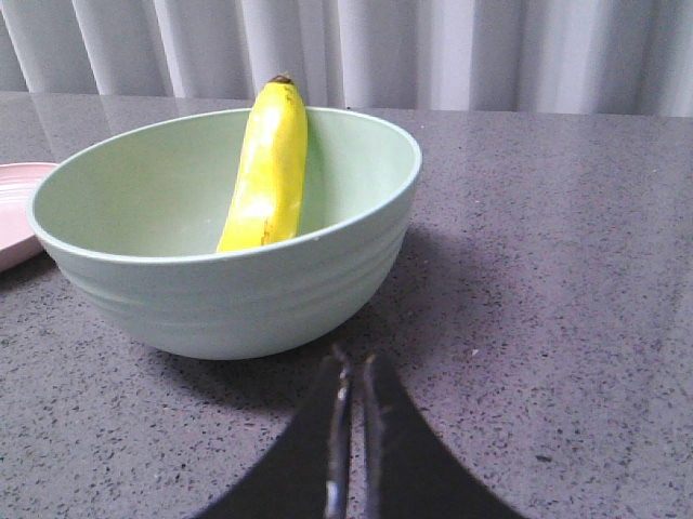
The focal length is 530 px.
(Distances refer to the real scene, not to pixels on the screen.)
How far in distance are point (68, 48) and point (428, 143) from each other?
0.60m

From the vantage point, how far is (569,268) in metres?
0.34

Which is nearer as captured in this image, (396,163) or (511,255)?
(396,163)

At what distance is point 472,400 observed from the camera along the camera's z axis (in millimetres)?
250

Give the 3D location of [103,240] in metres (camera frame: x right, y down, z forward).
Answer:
(-0.140, -0.004, 0.302)

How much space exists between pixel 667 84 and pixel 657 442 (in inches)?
19.62

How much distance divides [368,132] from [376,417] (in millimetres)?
263

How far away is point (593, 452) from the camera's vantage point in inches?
8.74

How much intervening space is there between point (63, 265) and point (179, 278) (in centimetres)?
5.6

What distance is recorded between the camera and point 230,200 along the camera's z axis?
365mm

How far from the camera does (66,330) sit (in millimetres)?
315

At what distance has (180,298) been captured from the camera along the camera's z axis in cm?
20.6

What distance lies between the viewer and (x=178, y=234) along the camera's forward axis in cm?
34.6

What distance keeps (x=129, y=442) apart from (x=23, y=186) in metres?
0.35

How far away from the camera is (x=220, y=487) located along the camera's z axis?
0.22 meters

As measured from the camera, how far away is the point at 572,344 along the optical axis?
28.0 cm

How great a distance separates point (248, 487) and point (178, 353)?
0.623 ft

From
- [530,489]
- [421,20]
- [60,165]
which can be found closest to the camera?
[530,489]

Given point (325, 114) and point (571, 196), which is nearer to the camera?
point (325, 114)

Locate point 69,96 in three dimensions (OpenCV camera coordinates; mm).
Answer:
(-437, -236, 832)

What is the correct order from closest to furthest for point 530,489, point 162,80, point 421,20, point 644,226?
point 530,489, point 644,226, point 421,20, point 162,80

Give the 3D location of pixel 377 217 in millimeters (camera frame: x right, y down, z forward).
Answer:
(11, -13, 218)

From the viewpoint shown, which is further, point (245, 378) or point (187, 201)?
point (187, 201)
